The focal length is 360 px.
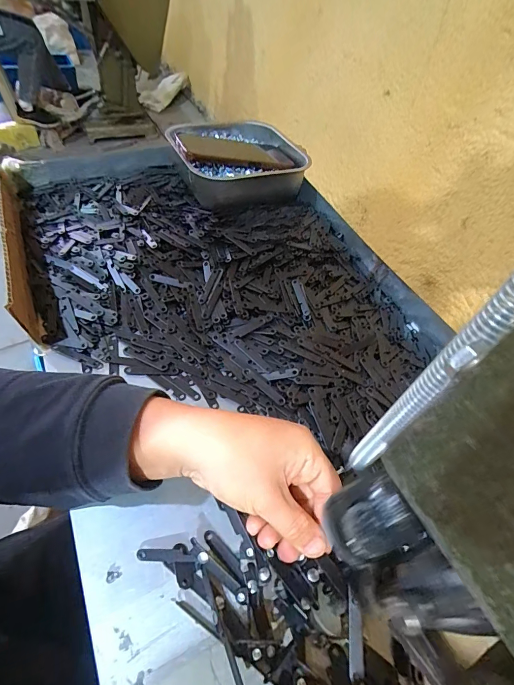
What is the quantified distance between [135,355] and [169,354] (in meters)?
0.033

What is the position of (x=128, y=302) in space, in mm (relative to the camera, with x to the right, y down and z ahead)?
(-142, -44, 397)

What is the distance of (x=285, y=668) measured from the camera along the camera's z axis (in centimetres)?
22.9

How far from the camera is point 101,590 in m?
0.245

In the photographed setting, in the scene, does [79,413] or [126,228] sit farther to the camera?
[126,228]

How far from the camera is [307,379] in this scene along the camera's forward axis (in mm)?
356

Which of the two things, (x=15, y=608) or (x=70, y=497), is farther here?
(x=15, y=608)

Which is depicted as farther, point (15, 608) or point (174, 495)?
point (15, 608)

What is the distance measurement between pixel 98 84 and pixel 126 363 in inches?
98.72

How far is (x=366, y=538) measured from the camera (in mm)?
136

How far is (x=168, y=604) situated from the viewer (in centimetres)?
24.5

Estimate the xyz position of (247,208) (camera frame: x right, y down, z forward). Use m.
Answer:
(-0.013, -0.180, 0.483)

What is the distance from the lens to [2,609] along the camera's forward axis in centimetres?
35.2

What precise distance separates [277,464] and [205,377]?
154 mm

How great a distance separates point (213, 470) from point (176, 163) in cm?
50.8

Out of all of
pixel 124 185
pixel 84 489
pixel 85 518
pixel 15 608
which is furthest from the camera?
pixel 124 185

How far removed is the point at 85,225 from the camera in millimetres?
459

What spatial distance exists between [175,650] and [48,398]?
0.605 feet

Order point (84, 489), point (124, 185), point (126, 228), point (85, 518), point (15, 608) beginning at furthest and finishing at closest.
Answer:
point (124, 185) > point (126, 228) > point (15, 608) > point (85, 518) > point (84, 489)

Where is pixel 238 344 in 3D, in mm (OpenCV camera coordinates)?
(-19, 2, 379)

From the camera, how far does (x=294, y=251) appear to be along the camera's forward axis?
1.502 ft

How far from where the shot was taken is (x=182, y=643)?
9.18 inches

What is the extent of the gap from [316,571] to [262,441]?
0.339ft
